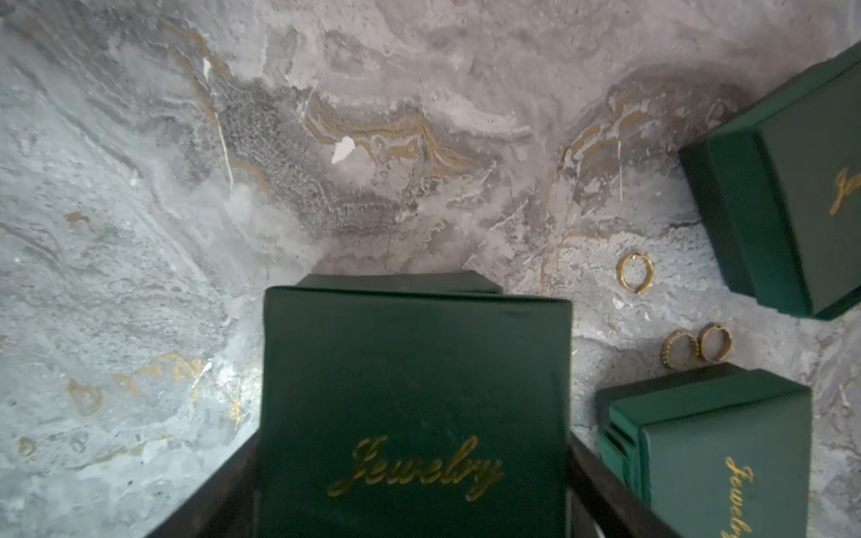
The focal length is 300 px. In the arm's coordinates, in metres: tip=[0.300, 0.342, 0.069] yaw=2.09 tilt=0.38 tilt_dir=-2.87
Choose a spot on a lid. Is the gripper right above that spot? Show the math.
Lid: pixel (414, 395)
Where the gripper would land: (415, 436)
Error right in the image ≈ -0.002 m
Error up in the image ≈ 0.023 m
Image right, in the arm's axes = (cos(yaw), sin(yaw)) = (cos(2.09), sin(2.09)) = (-0.496, 0.868)
Image up, in the arm's axes = (-sin(yaw), cos(yaw)) = (-0.868, -0.496)
Move = error right × image right + error up × image up = -0.002 × (-0.496, 0.868) + 0.023 × (-0.868, -0.496) = (-0.019, -0.013) m
Target = tip + move = (0.300, 0.342) + (-0.019, -0.013) = (0.281, 0.329) m
Distance to move = √((-0.019)² + (-0.013)²) = 0.023 m
Lined up (within 0.02 m)? 0.023 ≥ 0.02, so no
